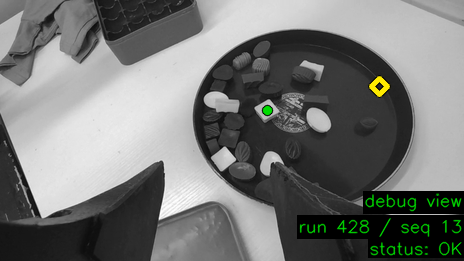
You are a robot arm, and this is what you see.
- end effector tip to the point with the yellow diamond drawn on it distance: 340 mm.
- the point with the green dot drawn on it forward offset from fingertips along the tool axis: 181 mm.
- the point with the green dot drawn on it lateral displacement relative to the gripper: Right by 72 mm.
